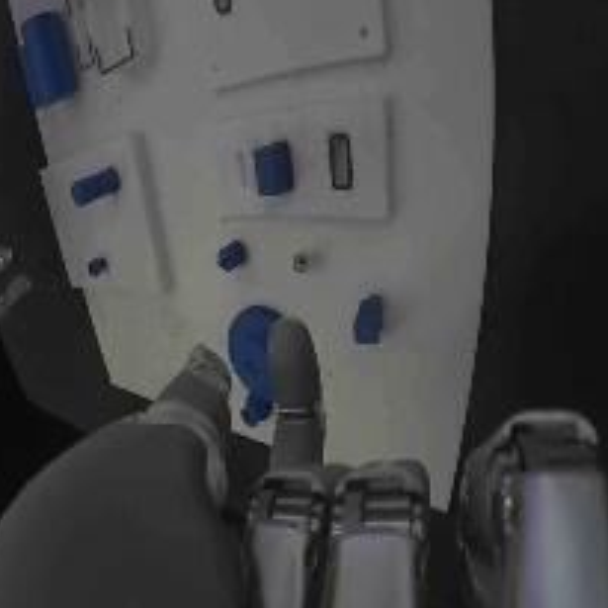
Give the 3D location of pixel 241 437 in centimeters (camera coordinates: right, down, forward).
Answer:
(-5.5, 9.5, 34.9)

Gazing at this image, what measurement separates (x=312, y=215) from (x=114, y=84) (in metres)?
0.181

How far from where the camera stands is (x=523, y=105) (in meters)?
0.175

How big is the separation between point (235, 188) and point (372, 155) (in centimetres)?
9.1

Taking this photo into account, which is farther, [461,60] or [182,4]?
[182,4]

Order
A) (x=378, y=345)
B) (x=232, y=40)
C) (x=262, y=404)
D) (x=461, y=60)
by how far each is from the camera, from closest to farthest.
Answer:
(x=461, y=60)
(x=232, y=40)
(x=378, y=345)
(x=262, y=404)

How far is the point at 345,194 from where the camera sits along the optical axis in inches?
8.76

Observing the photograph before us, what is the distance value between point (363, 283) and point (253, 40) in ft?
0.414

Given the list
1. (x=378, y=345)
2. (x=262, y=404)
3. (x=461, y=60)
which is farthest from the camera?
(x=262, y=404)

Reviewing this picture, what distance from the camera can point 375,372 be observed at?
0.257 metres

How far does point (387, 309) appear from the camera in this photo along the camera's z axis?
240 mm

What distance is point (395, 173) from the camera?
21.2cm

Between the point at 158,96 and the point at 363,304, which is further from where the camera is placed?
the point at 158,96

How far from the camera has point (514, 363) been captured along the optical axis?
21.4 centimetres

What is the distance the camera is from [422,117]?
0.197 metres

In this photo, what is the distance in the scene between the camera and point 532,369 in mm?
209

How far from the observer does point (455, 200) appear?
0.201 m

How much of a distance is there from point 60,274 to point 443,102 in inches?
16.64

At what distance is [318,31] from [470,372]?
16.5 centimetres

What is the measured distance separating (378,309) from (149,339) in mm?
236

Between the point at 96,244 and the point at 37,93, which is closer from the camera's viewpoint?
the point at 37,93

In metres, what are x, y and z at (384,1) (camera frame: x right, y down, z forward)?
(0.042, -0.119, 0.185)

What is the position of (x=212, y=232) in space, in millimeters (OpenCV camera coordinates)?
(-64, -42, 287)
